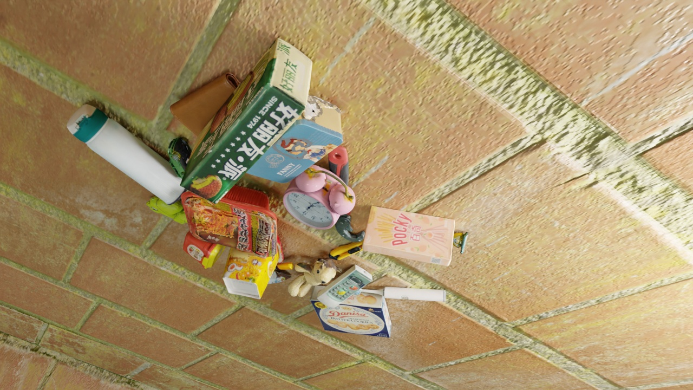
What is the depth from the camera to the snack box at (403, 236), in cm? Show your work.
Opposite edges: (366, 227), (452, 243)
Physical size parallel to the image plane ≈ 16.0 cm
Size in the image = √((452 - 366)² + (243 - 227)²) = 87 px
Focal length ≈ 500 px
Depth = focal length × physical size / size in the image = 500 × 16.0 / 87 = 92.0 cm
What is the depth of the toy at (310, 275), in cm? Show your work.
Opposite edges: (287, 290), (334, 263)
Physical size parallel to the image plane ≈ 12.4 cm
Size in the image = √((334 - 287)² + (290 - 263)²) = 54 px
Depth = focal length × physical size / size in the image = 500 × 12.4 / 54 = 114.8 cm
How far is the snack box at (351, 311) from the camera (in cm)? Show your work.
Opposite edges: (312, 304), (389, 316)
Physical size parallel to the image plane ≈ 19.9 cm
Size in the image = √((389 - 312)² + (316 - 304)²) = 78 px
Depth = focal length × physical size / size in the image = 500 × 19.9 / 78 = 127.6 cm
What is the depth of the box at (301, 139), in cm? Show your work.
Opposite edges: (335, 105), (273, 181)
Physical size parallel to the image plane ≈ 15.2 cm
Size in the image = √((335 - 273)² + (181 - 105)²) = 98 px
Depth = focal length × physical size / size in the image = 500 × 15.2 / 98 = 77.6 cm
